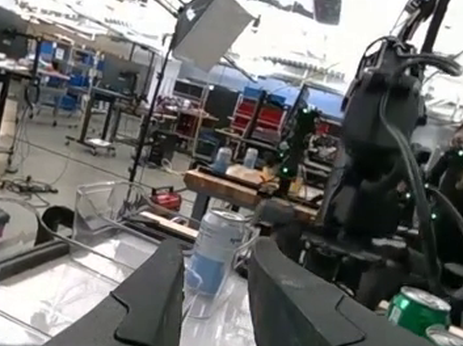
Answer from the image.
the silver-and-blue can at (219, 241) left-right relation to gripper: Right
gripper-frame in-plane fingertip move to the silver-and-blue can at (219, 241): 1.6 inches to the right and 7.8 inches down
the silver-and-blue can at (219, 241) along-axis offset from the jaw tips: 15.8 inches
